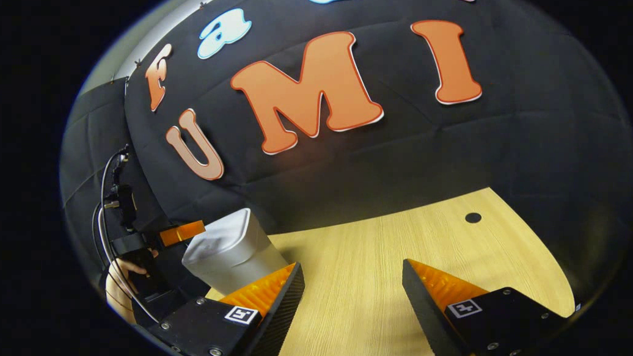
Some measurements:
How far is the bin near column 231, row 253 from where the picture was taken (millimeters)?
344 mm.

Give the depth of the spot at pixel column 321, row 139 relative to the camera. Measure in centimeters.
53 cm.

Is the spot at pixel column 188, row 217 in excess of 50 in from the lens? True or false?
False.

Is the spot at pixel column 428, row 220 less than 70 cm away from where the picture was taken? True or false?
True.

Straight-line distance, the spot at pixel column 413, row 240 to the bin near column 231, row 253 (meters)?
0.47 m.

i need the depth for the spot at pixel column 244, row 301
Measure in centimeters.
9 cm.

